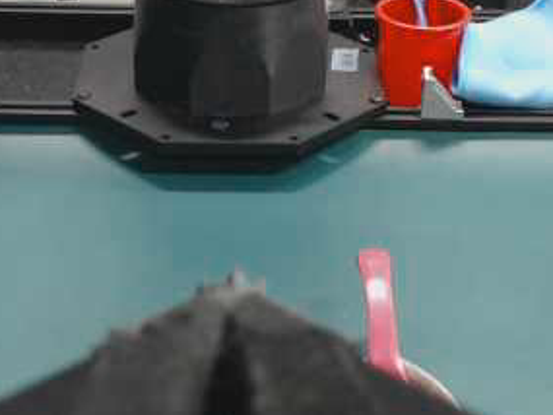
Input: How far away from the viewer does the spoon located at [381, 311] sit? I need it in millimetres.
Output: 514 mm.
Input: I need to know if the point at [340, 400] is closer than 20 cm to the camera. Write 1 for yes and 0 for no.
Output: 1
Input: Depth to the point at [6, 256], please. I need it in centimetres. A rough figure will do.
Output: 64 cm.
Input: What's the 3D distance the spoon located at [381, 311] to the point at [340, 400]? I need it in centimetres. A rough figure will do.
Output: 43 cm.
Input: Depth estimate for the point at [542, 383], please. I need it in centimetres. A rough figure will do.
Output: 58 cm.
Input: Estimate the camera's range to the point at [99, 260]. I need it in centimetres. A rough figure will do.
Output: 64 cm.
